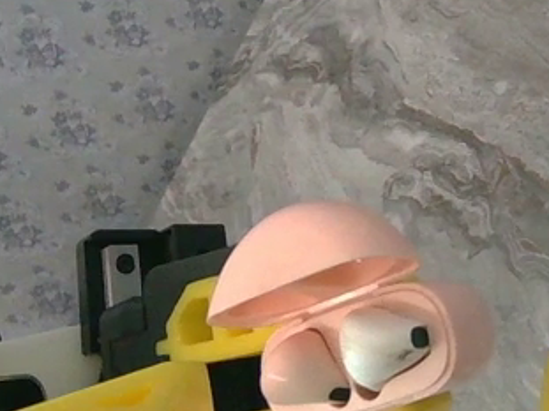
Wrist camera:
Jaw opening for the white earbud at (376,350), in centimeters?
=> Something like 1.5 cm.
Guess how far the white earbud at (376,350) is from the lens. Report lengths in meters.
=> That's 0.120 m.
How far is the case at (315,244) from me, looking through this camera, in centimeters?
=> About 12.2 cm.
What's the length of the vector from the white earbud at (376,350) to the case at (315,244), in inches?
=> ~0.8 in
